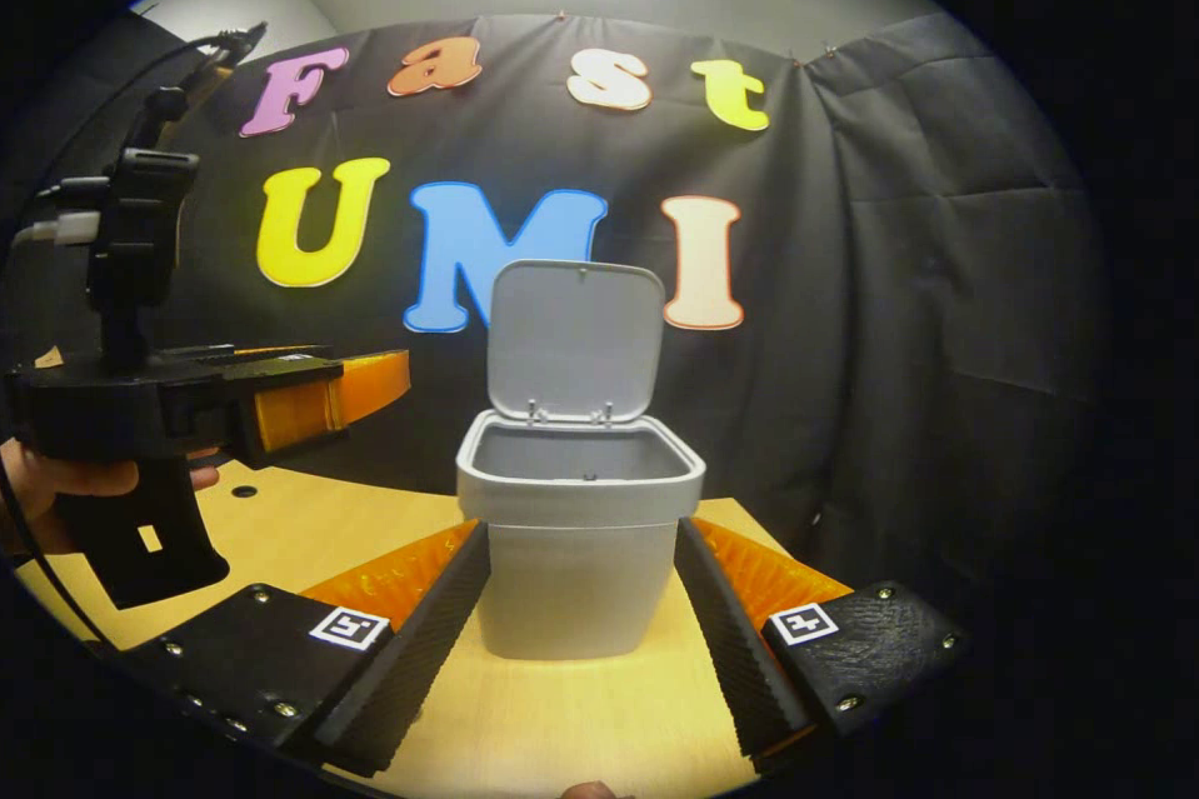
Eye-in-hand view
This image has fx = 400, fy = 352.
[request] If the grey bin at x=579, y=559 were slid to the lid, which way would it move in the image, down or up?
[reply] Up
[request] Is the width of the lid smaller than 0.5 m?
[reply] Yes
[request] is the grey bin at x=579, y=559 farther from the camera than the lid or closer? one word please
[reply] Closer
